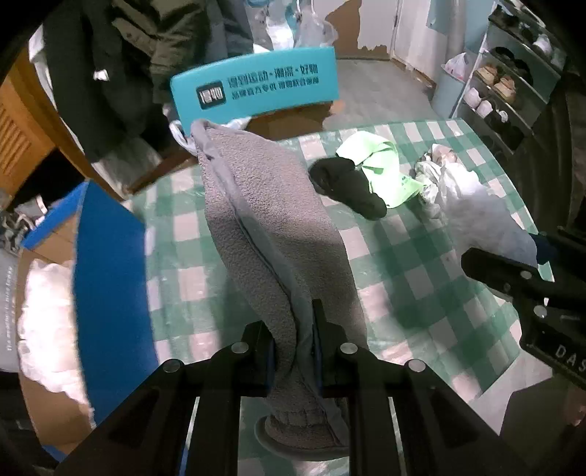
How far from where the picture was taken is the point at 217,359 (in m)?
0.068

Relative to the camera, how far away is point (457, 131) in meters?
0.297

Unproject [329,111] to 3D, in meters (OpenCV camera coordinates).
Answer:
(0.097, -0.351, 0.502)

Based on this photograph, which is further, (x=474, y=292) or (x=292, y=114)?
(x=292, y=114)

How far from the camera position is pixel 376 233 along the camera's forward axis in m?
0.250

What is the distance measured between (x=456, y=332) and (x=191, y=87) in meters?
0.561

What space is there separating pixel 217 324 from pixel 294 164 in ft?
0.532

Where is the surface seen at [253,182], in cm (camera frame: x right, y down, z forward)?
(-1.9, -3.2, 10.8)

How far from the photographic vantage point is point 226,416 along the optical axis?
4.6 centimetres

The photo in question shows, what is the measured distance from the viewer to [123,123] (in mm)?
352

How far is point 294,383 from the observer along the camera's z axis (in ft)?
0.291

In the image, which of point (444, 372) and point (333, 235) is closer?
point (333, 235)

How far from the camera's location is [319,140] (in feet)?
0.916

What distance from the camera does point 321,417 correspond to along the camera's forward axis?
85 millimetres

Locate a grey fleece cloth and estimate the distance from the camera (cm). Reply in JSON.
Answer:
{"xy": [271, 219], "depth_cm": 11.0}

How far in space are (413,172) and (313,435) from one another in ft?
1.065

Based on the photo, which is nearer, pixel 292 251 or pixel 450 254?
pixel 292 251

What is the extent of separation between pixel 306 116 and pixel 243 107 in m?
0.165
